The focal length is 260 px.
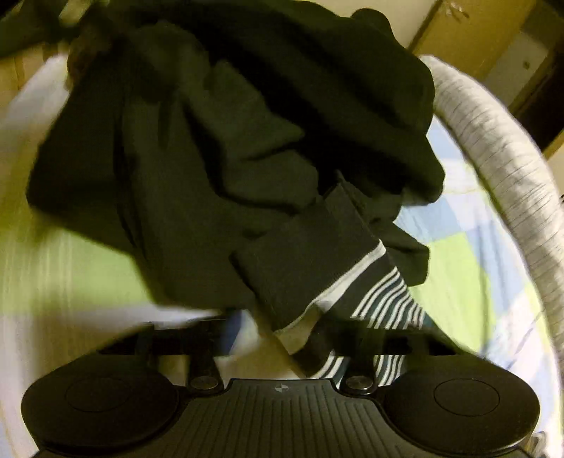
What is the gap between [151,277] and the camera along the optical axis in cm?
13.7

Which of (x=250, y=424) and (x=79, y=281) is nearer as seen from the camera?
(x=250, y=424)

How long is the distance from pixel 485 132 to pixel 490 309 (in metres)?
0.344

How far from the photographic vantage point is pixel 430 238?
219 mm

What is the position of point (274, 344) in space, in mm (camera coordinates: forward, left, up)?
(143, 2, -59)

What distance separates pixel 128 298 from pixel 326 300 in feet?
0.371

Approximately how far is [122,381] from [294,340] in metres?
0.104

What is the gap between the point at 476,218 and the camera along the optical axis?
0.271 m

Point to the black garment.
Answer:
[229, 141]

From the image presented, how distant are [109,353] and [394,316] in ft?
0.529

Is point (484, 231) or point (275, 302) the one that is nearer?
point (275, 302)

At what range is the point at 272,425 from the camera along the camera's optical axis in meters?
0.044

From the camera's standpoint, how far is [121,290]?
0.417ft

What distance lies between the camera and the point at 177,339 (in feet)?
0.259

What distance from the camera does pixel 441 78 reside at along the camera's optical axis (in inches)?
14.94

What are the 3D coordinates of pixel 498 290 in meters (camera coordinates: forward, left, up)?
(0.221, -0.254, -0.056)

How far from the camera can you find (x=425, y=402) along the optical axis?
4.4cm

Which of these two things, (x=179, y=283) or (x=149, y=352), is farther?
(x=179, y=283)
